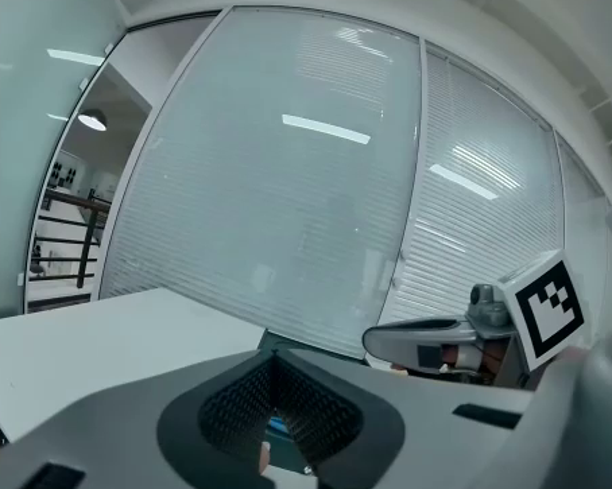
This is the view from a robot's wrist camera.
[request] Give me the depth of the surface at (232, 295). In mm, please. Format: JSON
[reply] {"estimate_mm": 677}
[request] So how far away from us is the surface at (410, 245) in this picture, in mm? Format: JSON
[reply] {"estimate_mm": 707}
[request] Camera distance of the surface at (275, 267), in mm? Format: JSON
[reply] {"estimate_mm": 688}
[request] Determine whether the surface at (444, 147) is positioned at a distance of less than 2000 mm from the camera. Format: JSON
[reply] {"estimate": true}
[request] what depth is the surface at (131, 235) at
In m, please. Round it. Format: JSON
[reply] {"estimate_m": 0.68}
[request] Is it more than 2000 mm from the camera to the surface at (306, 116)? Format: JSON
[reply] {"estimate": false}
